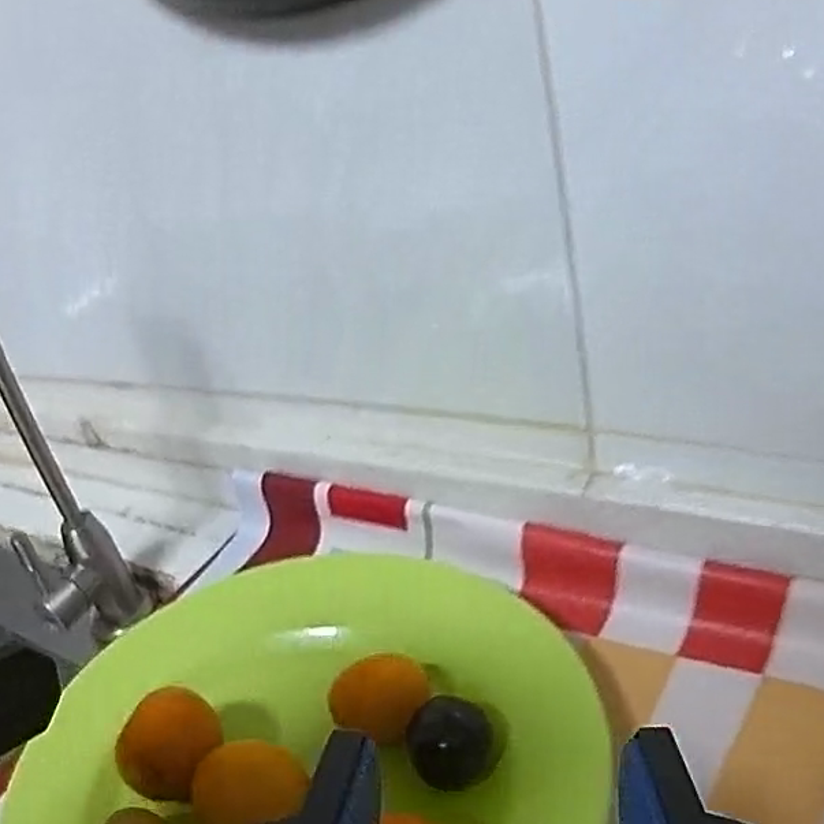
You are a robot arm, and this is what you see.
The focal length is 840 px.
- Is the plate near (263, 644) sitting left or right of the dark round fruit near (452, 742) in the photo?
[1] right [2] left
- 2
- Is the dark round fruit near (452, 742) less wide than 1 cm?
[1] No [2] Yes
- 1
